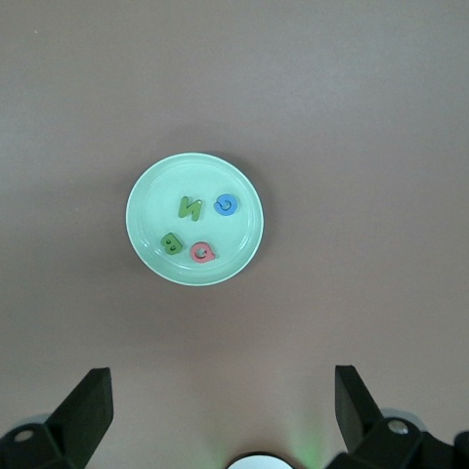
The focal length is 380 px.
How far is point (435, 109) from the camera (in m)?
0.52
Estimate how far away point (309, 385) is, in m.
0.65
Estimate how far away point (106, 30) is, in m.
0.50
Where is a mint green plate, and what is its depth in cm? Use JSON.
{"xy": [197, 176], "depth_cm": 54.7}
